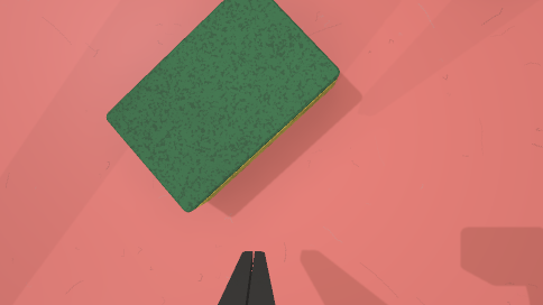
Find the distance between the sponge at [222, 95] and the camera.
Approx. 15 cm.
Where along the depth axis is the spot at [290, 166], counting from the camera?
Approx. 18 cm.
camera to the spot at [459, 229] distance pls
Approx. 17 cm.
